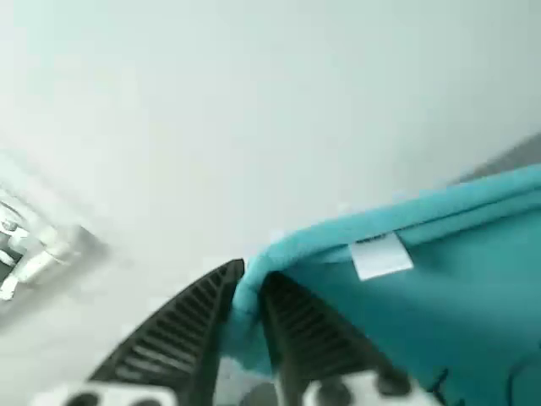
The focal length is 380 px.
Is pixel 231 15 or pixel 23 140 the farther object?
pixel 23 140

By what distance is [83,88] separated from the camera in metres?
0.462

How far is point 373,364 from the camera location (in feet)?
0.280

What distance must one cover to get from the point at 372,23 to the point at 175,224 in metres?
0.371

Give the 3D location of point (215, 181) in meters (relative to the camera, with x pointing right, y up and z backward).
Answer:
(-0.074, 0.031, -0.530)

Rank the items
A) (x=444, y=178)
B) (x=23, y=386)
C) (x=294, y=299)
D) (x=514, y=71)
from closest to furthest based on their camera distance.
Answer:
(x=294, y=299) < (x=514, y=71) < (x=444, y=178) < (x=23, y=386)

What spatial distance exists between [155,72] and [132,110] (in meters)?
0.058

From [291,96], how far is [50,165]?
0.330 m

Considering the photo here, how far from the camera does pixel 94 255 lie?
0.583m

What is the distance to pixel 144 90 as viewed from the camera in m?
0.467

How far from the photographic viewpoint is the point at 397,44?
0.456 meters

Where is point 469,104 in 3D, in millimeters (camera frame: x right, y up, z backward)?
(259, 128, -495)

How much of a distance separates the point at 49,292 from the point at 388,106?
58.4cm

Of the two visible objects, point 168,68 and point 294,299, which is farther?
point 168,68

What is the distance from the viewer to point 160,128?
49.1 cm

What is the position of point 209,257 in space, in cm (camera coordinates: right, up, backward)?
(-9.3, -8.4, -59.4)

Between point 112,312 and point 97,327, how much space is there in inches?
1.87

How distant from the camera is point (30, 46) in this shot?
1.427ft

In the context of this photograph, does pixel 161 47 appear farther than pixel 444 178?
No

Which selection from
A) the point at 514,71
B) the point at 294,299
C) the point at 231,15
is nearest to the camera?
the point at 294,299

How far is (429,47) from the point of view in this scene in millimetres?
462

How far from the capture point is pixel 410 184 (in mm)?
547

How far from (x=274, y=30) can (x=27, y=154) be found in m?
0.353
